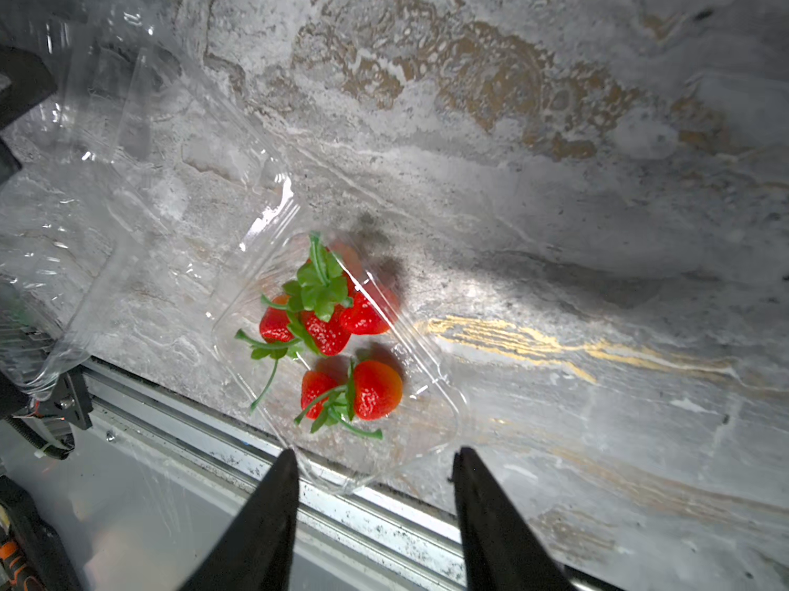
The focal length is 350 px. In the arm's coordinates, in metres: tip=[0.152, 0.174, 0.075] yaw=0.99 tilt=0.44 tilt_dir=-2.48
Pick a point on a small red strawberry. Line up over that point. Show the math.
Small red strawberry: at (330, 336)
Where the gripper would land: (449, 344)
Gap right in the picture ~ -0.051 m
Gap up in the picture ~ 0.001 m
Picture right, in the arm's axes = (cos(yaw), sin(yaw)) = (cos(0.99), sin(0.99)) = (0.549, 0.836)
Picture up, in the arm's axes = (-sin(yaw), cos(yaw)) = (-0.836, 0.549)
Move = gap right * picture right + gap up * picture up = -0.051 * (0.549, 0.836) + 0.001 * (-0.836, 0.549) = (-0.029, -0.042) m
Target = tip + move = (0.152, 0.174) + (-0.029, -0.042) = (0.123, 0.132) m
Length of the move = sqrt((-0.029)**2 + (-0.042)**2) = 0.051 m
Lined up before moving (within 0.02 m)? 0.051 >= 0.02, so no
